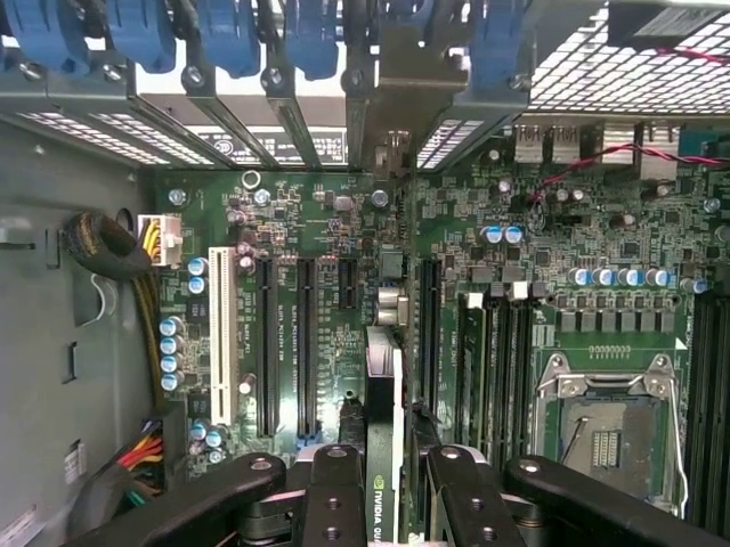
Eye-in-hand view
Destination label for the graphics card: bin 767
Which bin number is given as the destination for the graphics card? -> The graphics card should go to bin 767.
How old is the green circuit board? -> The photo can't show how old the circuit board is.
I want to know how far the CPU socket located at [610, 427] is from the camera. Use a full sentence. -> In camera coordinates, the CPU socket located at [610, 427] has a depth of 23.3 centimetres.
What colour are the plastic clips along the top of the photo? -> Blue.
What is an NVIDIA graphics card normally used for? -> Processing and displaying computer graphics.
